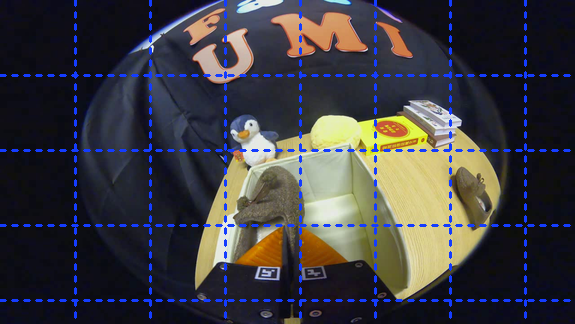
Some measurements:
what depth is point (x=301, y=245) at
10.3 cm

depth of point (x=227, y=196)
48.7 cm

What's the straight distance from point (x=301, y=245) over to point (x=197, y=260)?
44.3 cm

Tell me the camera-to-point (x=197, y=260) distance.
29.6 cm

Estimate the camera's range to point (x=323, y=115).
64.2 cm

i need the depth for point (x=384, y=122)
46.7 cm

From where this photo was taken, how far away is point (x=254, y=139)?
47.7 cm

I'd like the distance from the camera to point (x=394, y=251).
10.6 cm

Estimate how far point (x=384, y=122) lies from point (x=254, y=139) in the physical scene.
49.2 cm

